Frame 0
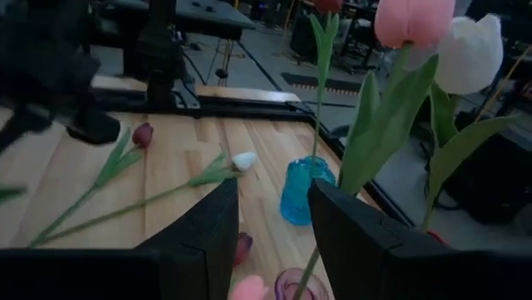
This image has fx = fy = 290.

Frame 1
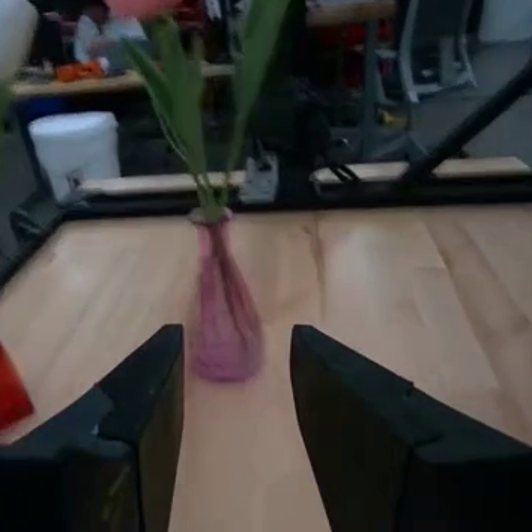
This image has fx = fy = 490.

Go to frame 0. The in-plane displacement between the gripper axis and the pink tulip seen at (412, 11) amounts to 0.065 m right and 0.065 m up.
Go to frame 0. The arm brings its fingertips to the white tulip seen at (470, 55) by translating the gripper 0.111 m right, 0.044 m up and 0.068 m forward.
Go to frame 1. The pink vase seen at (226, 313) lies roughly 0.293 m from the fingertips.
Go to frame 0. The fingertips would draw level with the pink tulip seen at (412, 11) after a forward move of 0.051 m.
